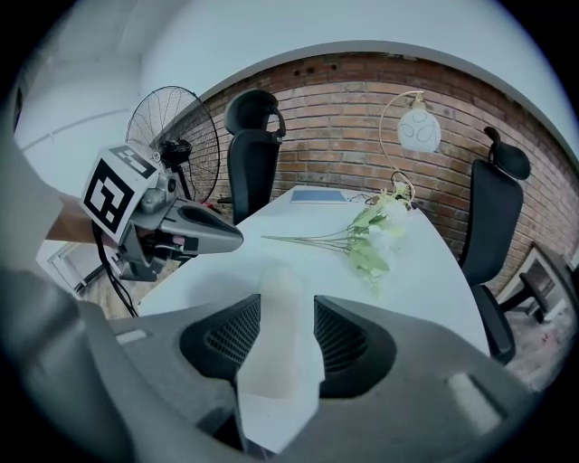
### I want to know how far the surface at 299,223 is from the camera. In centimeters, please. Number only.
38.9

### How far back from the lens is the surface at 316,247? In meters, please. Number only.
0.300

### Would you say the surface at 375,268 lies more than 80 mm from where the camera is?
yep

